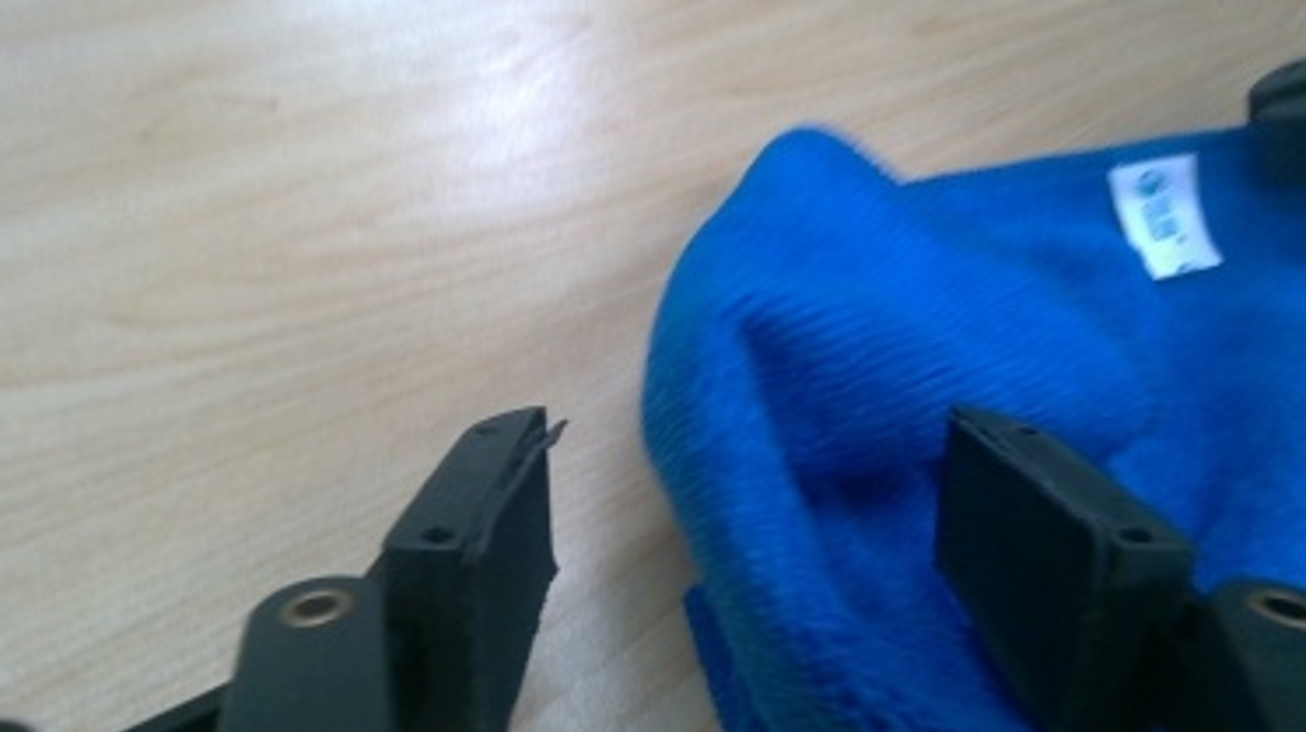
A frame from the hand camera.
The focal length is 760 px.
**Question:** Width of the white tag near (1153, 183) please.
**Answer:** 0.022 m.

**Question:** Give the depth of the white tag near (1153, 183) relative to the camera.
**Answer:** 0.211 m.

